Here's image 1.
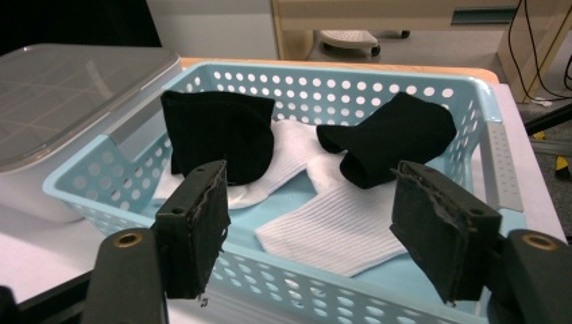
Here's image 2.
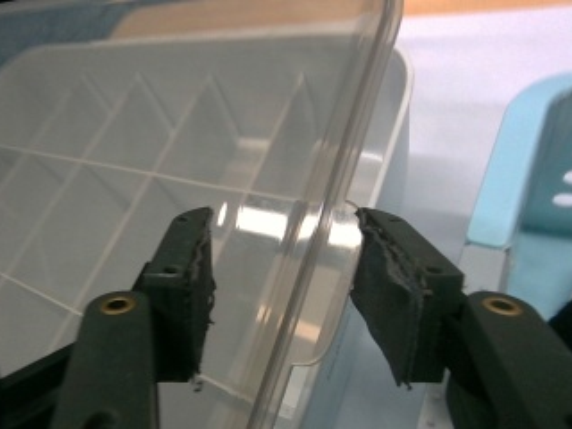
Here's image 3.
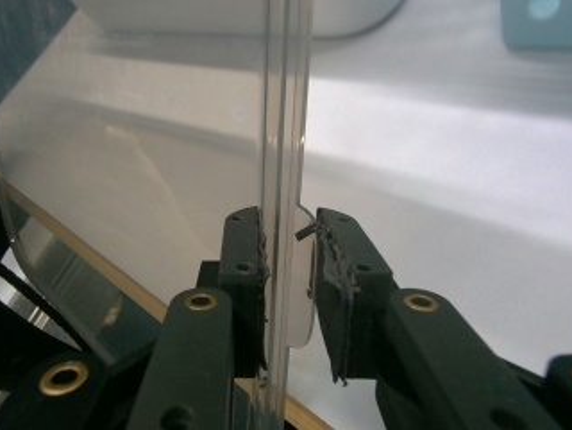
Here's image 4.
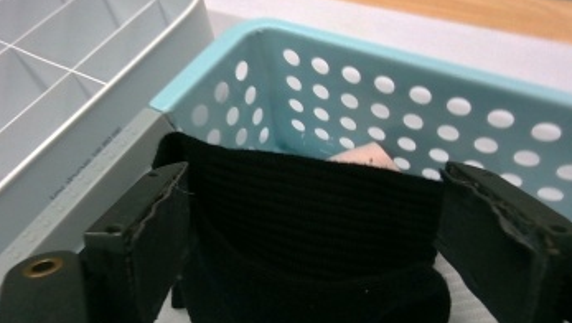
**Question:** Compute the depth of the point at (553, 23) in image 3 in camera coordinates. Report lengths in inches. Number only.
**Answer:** 5.5

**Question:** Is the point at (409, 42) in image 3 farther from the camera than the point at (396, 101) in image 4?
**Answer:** Yes

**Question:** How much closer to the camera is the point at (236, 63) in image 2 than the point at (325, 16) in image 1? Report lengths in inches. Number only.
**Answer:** 45.7

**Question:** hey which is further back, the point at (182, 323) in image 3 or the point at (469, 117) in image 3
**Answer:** point at (469, 117) in image 3

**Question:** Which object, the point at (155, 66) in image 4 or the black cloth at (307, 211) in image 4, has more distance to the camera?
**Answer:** point at (155, 66) in image 4

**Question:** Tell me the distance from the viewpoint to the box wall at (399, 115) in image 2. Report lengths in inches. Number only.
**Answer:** 5.8

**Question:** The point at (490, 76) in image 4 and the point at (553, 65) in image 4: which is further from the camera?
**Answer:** point at (553, 65) in image 4

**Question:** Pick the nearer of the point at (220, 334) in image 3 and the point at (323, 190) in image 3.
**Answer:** point at (220, 334) in image 3

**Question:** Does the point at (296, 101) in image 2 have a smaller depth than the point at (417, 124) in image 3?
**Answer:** No

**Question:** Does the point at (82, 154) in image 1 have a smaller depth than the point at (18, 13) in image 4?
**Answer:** Yes

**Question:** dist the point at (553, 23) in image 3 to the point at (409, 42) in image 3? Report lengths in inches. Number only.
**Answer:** 2.2

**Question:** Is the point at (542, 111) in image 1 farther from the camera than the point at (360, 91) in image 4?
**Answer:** Yes

